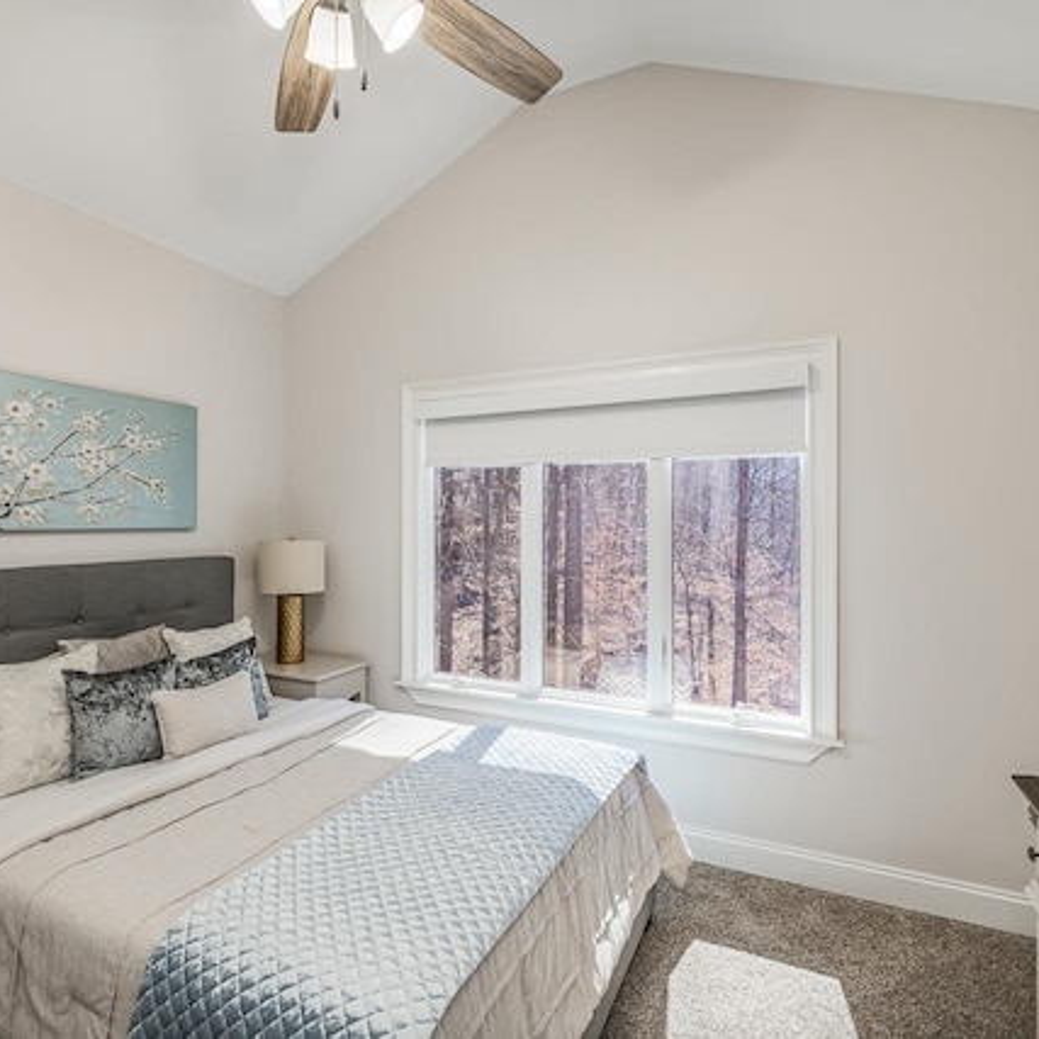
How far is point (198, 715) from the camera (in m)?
2.254
